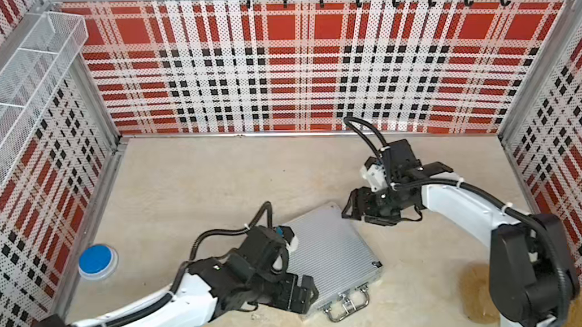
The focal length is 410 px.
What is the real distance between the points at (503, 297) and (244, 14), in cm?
79.5
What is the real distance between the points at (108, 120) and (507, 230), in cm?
108.0
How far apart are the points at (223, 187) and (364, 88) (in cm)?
48.3
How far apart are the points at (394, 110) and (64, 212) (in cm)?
93.6
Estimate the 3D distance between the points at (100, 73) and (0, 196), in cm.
43.2
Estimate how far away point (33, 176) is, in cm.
89.9
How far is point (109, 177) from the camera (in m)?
1.169
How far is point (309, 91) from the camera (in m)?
1.177
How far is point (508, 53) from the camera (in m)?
1.066
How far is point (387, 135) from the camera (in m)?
1.293
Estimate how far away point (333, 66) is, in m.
1.111
